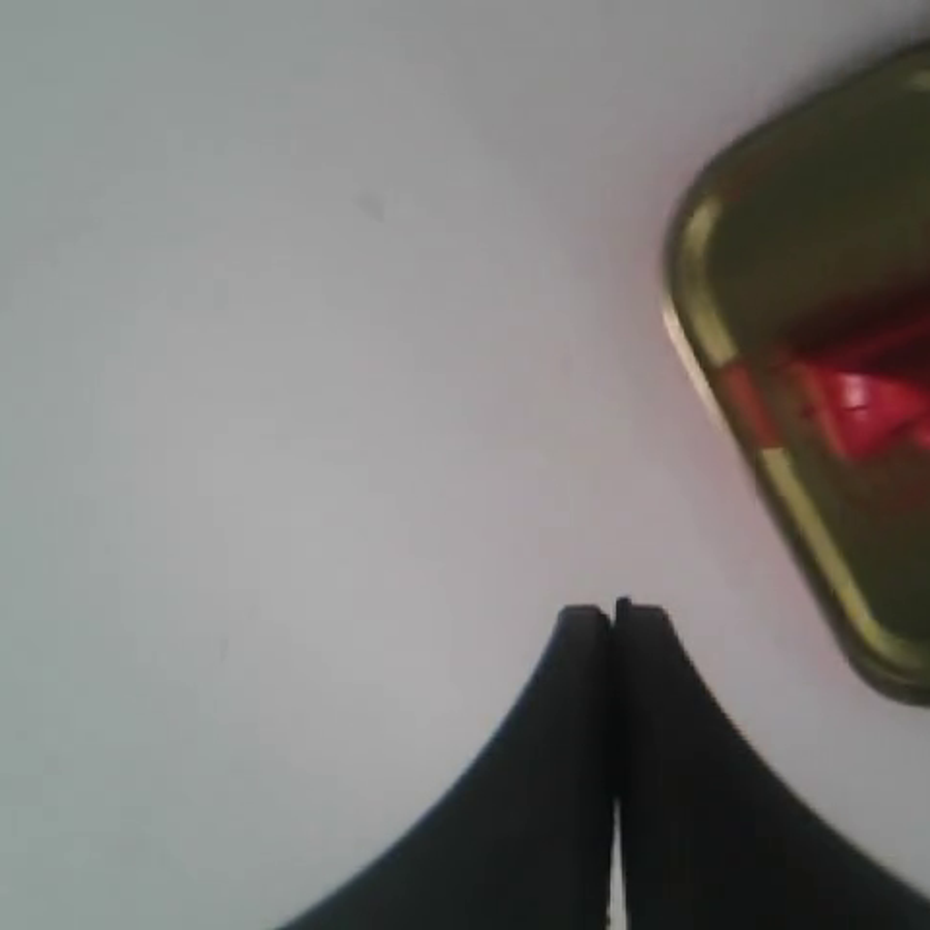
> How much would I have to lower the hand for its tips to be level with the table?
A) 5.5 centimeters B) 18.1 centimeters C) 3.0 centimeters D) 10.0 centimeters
D
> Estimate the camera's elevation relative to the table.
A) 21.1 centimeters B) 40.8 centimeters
A
